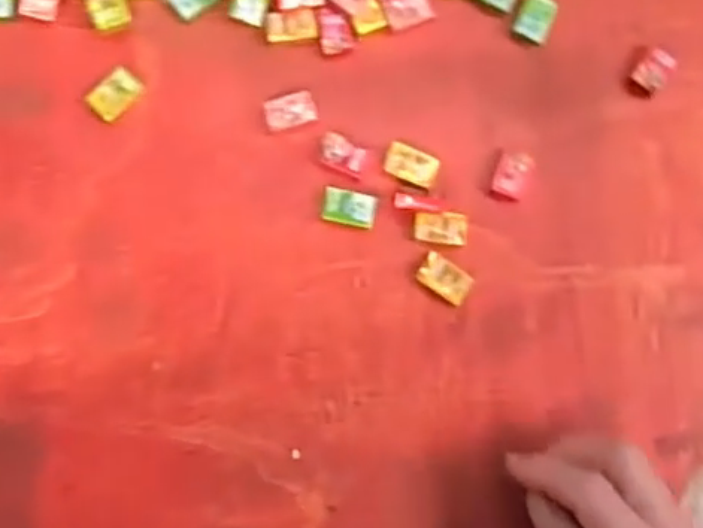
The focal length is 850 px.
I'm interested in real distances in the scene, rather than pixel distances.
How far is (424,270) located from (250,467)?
132 millimetres

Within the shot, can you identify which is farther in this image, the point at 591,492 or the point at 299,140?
the point at 299,140

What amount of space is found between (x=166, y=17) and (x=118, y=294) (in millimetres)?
146

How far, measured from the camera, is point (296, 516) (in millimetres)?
421

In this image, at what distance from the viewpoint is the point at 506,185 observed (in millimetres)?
442

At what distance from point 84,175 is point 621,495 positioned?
30.0cm

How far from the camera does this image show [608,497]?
367 mm

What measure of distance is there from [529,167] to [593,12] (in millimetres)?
94

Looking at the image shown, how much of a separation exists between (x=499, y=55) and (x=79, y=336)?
26.3 centimetres

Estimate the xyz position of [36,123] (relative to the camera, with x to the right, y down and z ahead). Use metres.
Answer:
(-0.161, -0.072, 0.431)

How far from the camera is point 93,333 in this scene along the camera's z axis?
1.389ft

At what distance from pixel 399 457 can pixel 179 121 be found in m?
0.20

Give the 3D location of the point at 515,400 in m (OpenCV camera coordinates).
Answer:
(0.084, 0.070, 0.434)

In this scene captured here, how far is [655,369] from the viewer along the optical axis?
0.44 m

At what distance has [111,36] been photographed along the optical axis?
438mm

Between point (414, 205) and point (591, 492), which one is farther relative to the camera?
point (414, 205)

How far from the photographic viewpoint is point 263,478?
421 mm

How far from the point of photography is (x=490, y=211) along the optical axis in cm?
44.2

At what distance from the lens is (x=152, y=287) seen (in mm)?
428

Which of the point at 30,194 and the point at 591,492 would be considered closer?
the point at 591,492

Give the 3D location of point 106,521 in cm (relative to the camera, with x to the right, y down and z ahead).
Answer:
(-11.9, 12.5, 41.2)
